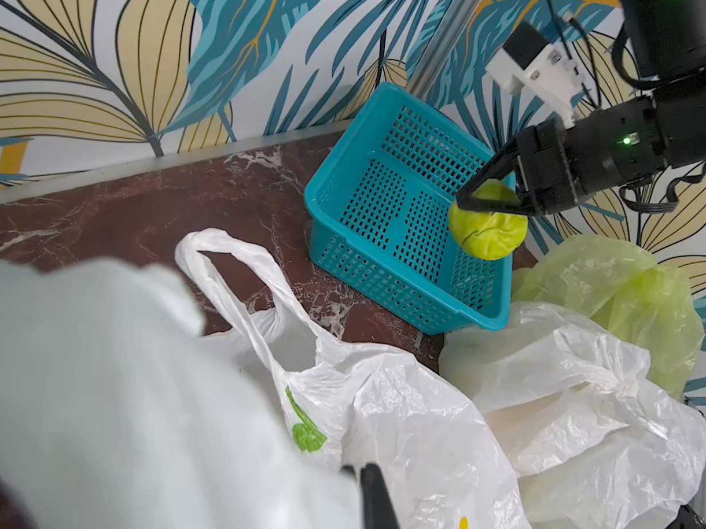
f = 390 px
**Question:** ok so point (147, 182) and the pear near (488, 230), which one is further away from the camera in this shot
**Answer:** Point (147, 182) is further.

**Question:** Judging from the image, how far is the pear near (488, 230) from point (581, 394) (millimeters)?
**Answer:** Roughly 170 millimeters.

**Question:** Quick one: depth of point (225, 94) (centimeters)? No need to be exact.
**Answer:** Looks like 52 centimeters.

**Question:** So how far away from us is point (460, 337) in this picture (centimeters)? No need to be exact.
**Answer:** It's 46 centimeters away.

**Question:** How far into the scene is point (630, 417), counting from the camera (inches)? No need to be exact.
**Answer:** Roughly 14 inches.

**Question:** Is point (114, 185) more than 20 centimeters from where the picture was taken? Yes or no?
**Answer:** yes

